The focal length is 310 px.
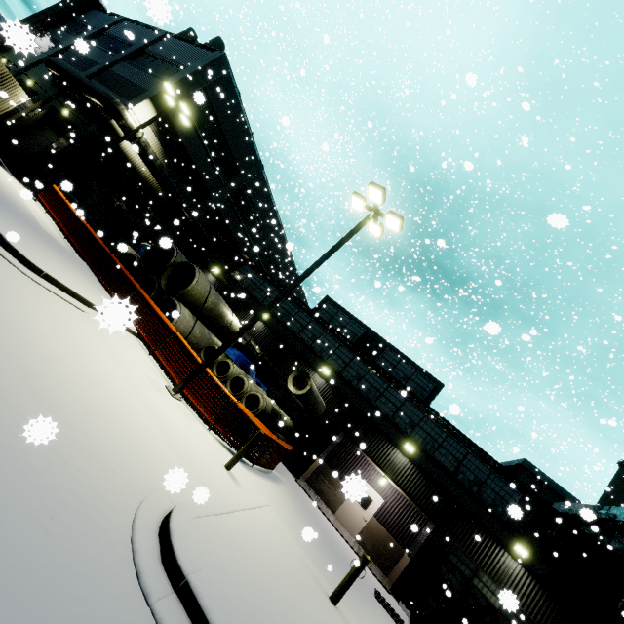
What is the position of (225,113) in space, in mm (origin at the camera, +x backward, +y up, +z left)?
(-23609, 15014, 6529)

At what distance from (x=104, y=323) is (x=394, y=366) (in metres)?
22.1

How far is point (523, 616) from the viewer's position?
475 inches

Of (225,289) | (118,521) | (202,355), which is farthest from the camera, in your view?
(225,289)

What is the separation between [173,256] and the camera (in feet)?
52.0

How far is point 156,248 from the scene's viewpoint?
658 inches

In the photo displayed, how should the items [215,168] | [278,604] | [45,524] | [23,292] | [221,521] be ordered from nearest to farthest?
1. [45,524]
2. [278,604]
3. [221,521]
4. [23,292]
5. [215,168]

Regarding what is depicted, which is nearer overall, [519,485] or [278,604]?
[278,604]

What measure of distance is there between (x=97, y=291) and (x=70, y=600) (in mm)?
11313

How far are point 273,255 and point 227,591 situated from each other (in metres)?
34.9

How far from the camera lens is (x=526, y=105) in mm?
4938

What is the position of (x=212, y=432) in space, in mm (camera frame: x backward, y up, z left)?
(-10242, -3953, 3281)

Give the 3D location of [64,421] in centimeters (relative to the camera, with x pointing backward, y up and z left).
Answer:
(-460, -162, 365)

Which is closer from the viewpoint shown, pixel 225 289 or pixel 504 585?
pixel 504 585

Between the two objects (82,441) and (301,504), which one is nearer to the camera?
(82,441)

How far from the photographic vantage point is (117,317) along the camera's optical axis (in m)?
1.12

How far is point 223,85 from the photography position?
22359 millimetres

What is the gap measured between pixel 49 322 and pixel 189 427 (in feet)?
14.0

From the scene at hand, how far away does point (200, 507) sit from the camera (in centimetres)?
526

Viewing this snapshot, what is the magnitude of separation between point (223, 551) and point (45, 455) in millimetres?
2920

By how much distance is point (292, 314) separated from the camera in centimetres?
2170

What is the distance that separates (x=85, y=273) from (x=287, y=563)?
1227cm

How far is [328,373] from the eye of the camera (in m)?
18.9
